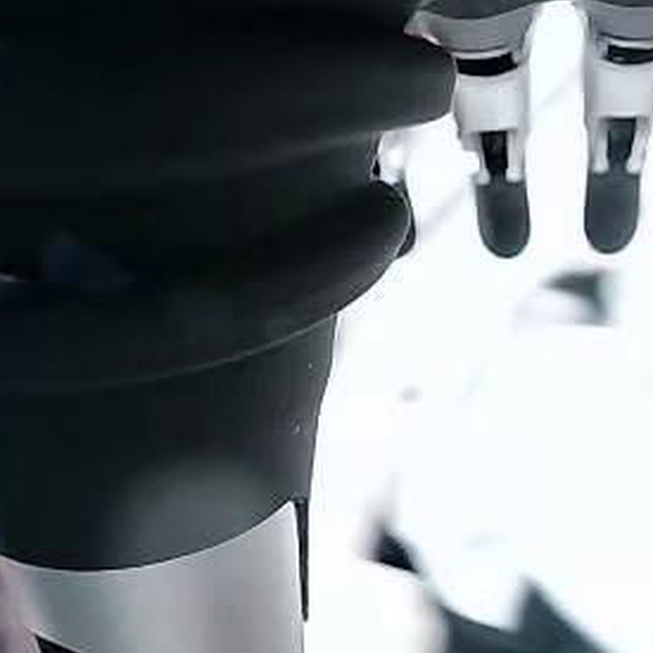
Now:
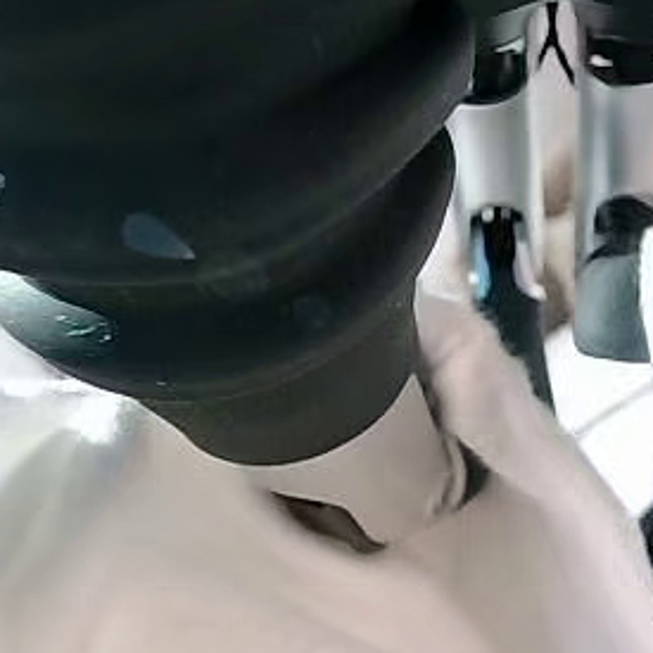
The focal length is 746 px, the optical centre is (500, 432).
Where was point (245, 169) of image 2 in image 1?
on the gripper
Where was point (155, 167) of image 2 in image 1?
on the gripper
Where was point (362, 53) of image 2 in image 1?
on the gripper
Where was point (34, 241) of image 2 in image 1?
on the gripper
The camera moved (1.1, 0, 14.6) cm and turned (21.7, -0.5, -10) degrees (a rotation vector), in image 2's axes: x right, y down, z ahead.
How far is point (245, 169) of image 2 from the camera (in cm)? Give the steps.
Match in image 1: it moves with the camera, so can't triangulate
Depth ≈ 6.2 cm
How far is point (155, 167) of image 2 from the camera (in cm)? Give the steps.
Match in image 1: it moves with the camera, so can't triangulate
Depth ≈ 6.0 cm
